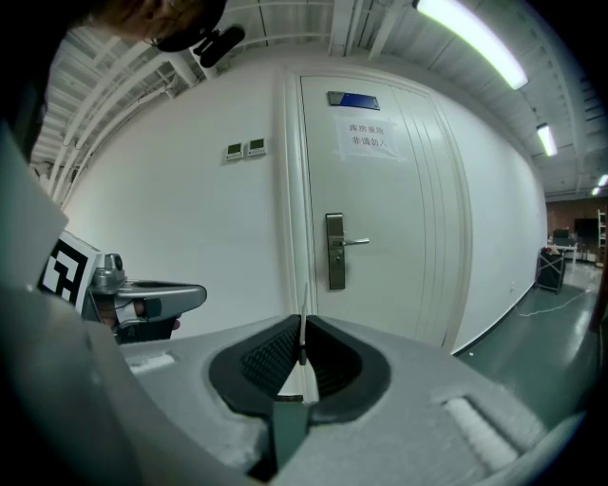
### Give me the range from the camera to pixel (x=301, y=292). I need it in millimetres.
591 mm

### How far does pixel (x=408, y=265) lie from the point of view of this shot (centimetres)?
59.5 cm

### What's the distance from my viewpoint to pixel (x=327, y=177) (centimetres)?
57.7 cm

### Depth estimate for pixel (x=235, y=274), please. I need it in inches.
23.3 in

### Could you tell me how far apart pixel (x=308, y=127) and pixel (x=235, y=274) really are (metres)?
0.751 m

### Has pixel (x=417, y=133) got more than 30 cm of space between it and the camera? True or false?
true

